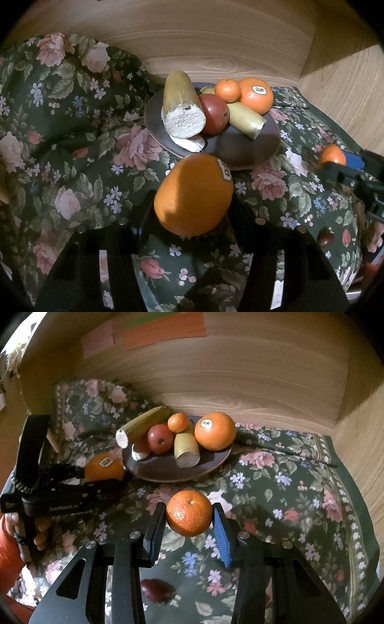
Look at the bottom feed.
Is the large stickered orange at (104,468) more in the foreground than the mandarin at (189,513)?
No.
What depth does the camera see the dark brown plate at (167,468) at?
About 8.9 inches.
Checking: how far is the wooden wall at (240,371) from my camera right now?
About 9.2 inches.
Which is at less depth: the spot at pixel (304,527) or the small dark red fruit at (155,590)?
The small dark red fruit at (155,590).
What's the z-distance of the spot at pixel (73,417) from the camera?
About 10.8 inches.
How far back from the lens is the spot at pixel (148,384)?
About 12.5 inches.
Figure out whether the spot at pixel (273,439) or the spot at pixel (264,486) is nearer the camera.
The spot at pixel (264,486).
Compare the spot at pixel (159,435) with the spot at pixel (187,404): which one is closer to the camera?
The spot at pixel (159,435).
